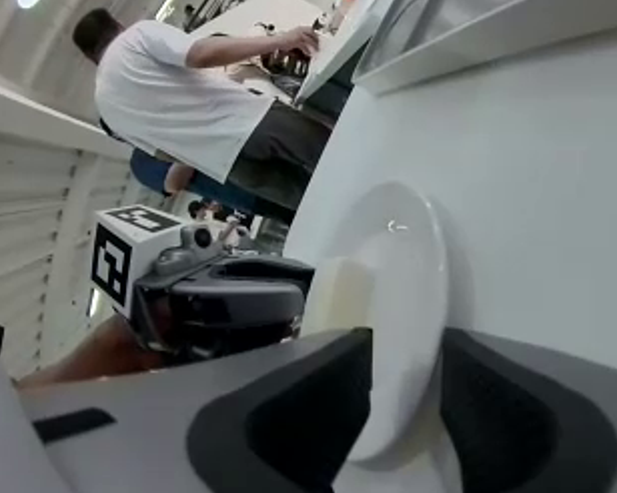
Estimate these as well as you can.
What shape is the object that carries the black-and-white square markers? It is shaped like a cube.
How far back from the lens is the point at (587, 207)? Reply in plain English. Somewhere near 2.7in.
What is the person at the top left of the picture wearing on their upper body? A white T-shirt
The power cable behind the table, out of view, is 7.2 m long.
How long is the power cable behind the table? The power cable is 7.2 m long.
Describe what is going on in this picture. A gripper's dark jaws are positioned around the edge of a white dish on a white table, with another gripper-like device carrying a black-and-white marker cube nearby. In the background, people are at work in a large indoor space, and the whole view is tilted.
